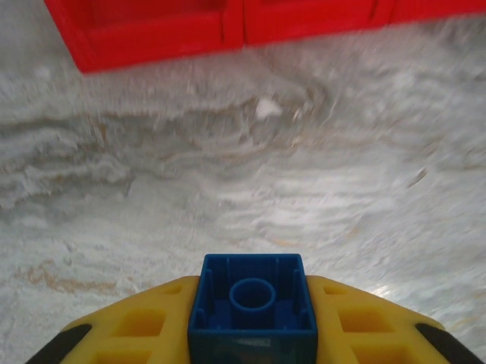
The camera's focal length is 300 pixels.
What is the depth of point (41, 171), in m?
0.22
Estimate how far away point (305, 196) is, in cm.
25.0
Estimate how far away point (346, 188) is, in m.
0.26
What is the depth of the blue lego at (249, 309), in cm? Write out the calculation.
Actual size ~ 2.9 cm
Edges: (192, 309), (312, 309)
Apparent size = 312 - 192 = 120 px
Depth = focal length * actual size / apparent size = 300 * 2.9 / 120 = 7.2 cm
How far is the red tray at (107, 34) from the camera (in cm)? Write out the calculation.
Actual size ~ 11.9 cm
Edges: (62, 36), (242, 36)
Apparent size = 242 - 62 = 180 px
Depth = focal length * actual size / apparent size = 300 * 11.9 / 180 = 19.8 cm
